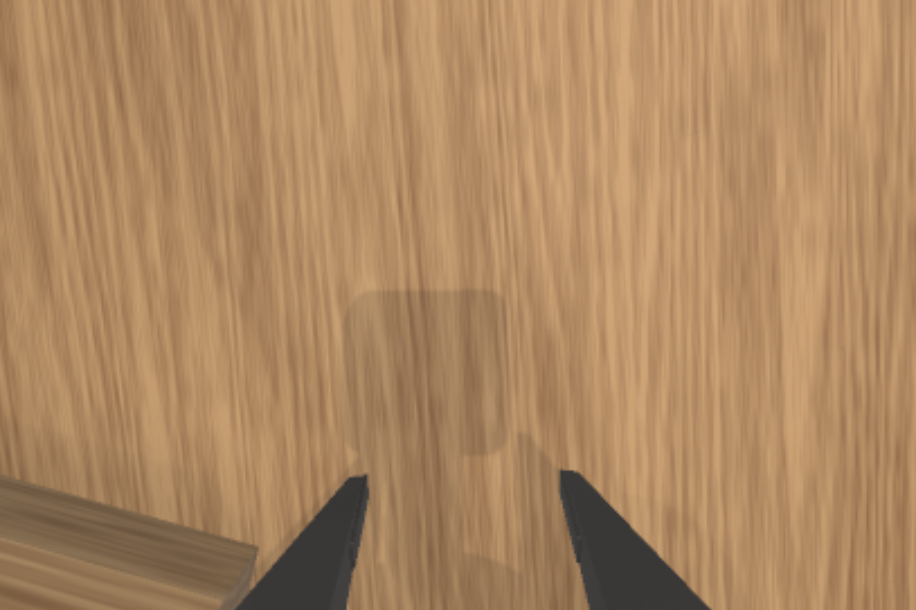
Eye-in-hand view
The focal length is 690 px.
Along the gripper's pointing direction, the spot at pixel [755, 111] lies ahead of the fingertips by 11.8 centimeters.
Taken left-right from the claw, the block seen at [46, 590] is located 13.5 centimeters left.
In the pointing direction, the distance still to close between the jaws and the block seen at [46, 590] is 7.5 centimeters.
